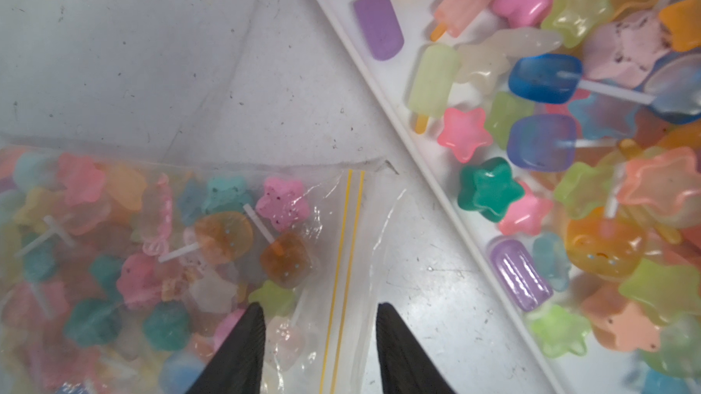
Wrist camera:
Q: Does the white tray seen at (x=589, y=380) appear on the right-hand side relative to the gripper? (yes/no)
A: Yes
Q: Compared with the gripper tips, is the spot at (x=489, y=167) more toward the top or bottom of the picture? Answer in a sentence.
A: The spot at (x=489, y=167) is closer to the top edge than the gripper tips.
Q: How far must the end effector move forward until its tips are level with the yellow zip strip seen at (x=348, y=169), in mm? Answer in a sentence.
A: The forward distance from the fingertips along the gripper's axis to the yellow zip strip seen at (x=348, y=169) is 48 mm.
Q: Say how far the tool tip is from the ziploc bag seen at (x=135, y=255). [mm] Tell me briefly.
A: The ziploc bag lies roughly 94 mm from the fingertips.
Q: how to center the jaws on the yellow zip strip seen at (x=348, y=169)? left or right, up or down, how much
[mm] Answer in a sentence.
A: To line the gripper up with the yellow zip strip seen at (x=348, y=169), it should move 11 mm to the right and 33 mm up.
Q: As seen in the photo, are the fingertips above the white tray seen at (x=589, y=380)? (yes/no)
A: Yes.
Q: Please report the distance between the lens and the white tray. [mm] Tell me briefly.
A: The white tray sits 113 mm from the camera.
